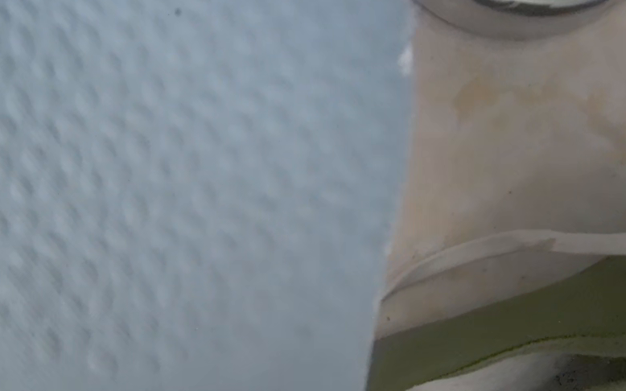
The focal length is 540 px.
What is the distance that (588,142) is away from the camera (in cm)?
30.5

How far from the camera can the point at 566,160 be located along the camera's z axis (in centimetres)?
30.2

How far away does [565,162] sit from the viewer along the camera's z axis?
0.302 metres

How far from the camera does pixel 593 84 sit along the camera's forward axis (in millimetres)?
308

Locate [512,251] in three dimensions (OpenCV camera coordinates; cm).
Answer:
(8.5, 2.7, 28.9)

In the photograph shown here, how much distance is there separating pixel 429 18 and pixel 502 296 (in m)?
0.123

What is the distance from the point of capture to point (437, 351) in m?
0.232

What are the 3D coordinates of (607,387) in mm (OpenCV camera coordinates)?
(106, 71, 244)

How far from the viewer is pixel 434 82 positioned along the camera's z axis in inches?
11.44

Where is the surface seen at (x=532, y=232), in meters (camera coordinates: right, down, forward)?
(0.085, 0.018, 0.268)

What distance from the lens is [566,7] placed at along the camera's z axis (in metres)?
0.284

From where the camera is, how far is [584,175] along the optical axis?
0.997ft

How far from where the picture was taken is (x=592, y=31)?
0.309 metres
